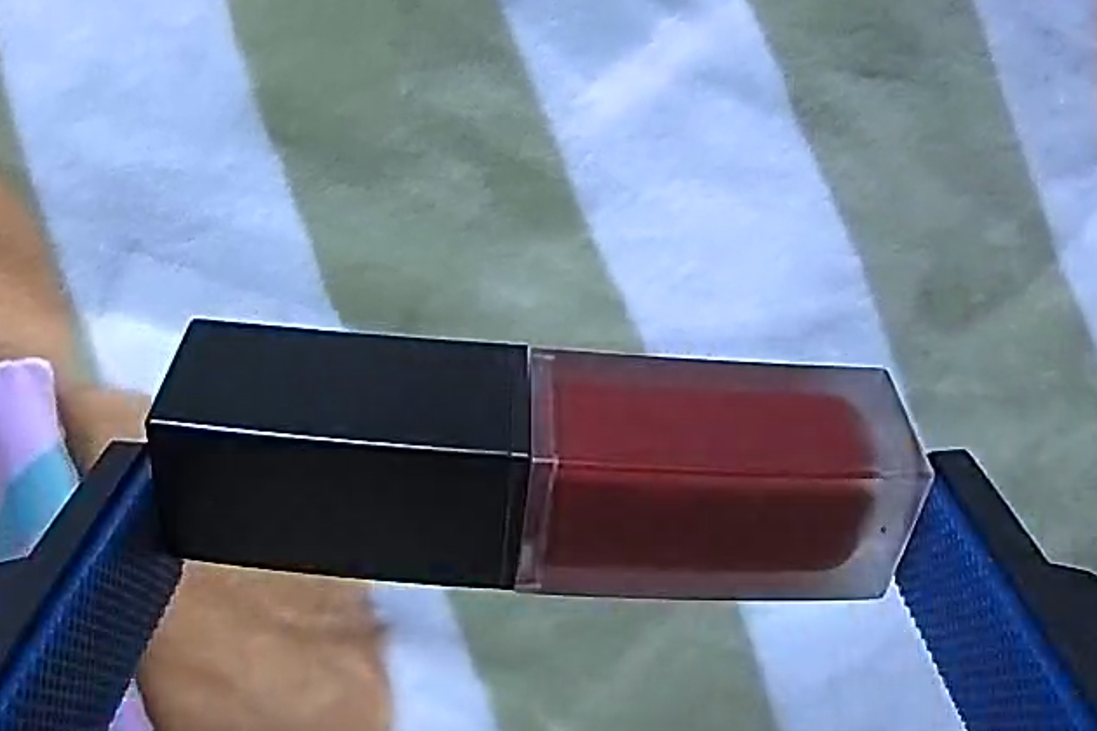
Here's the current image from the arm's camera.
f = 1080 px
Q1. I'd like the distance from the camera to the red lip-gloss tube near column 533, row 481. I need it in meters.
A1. 0.105 m

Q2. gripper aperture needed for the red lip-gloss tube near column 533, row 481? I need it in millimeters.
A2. 26 mm

